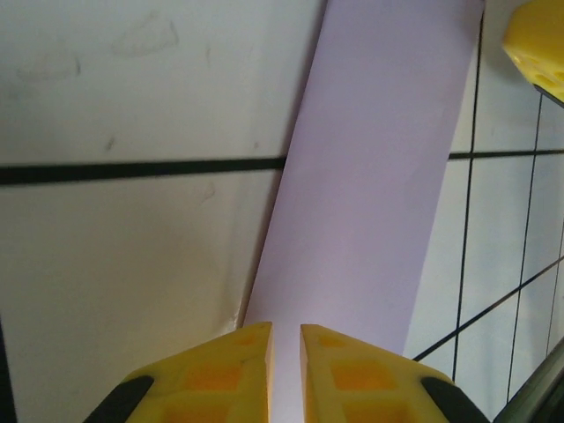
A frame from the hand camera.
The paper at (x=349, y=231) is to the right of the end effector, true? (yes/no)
yes
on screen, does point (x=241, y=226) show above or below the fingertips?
Point (x=241, y=226) appears above the fingertips in the image.
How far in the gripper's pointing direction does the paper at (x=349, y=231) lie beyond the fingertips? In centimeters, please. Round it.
The paper at (x=349, y=231): 4 cm.
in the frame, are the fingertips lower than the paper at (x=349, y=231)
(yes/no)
Yes.
